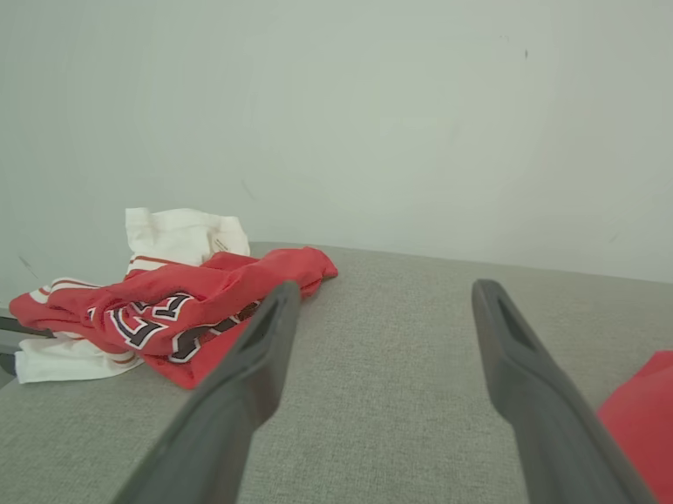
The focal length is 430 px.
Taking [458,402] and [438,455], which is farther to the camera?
[458,402]

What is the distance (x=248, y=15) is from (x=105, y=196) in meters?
0.391

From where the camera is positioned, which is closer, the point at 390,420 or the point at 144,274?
the point at 390,420

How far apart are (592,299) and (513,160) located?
10.64 inches

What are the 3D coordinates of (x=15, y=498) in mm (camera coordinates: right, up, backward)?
(-178, -136, -235)

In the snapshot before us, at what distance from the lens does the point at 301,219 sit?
2.313 ft

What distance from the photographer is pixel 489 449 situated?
0.237 metres

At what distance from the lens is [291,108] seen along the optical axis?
64.9 cm

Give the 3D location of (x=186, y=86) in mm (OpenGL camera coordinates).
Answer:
(-220, 248, -674)

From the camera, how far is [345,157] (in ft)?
2.146

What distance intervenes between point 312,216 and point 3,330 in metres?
0.632

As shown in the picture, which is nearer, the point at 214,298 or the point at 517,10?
the point at 214,298

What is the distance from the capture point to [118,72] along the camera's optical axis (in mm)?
690

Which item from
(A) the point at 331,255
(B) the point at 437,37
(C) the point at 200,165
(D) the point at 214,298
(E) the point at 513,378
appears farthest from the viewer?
(C) the point at 200,165

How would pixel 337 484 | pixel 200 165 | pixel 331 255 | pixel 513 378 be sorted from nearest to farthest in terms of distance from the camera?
1. pixel 513 378
2. pixel 337 484
3. pixel 331 255
4. pixel 200 165

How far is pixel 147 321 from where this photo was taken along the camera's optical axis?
0.294 meters

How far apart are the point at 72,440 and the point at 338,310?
0.212m

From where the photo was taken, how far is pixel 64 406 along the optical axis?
29.9 centimetres

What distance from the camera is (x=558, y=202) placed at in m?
0.603

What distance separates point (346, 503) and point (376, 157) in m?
0.513

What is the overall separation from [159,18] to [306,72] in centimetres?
22.6

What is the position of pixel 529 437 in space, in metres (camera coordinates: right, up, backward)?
(0.034, -0.033, -0.069)

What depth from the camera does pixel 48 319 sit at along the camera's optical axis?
0.354m
